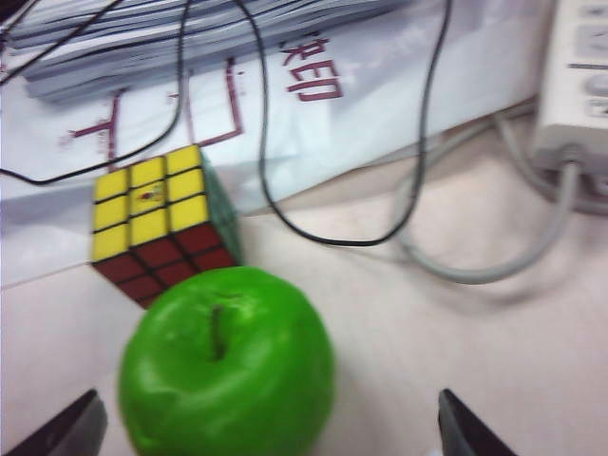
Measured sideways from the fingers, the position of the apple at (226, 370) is two centimetres to the left.
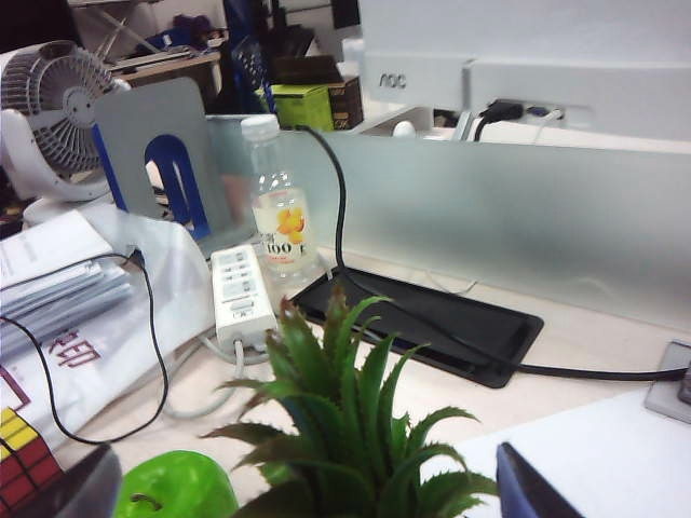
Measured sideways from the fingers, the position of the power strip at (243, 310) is eleven centimetres to the left.
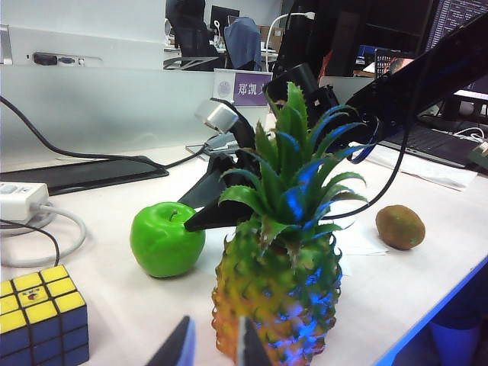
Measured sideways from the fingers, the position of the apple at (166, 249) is eight centimetres to the left.
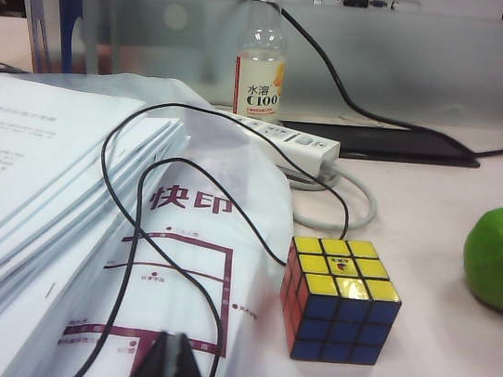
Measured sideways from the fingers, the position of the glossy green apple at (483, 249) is twenty-one centimetres to the right.
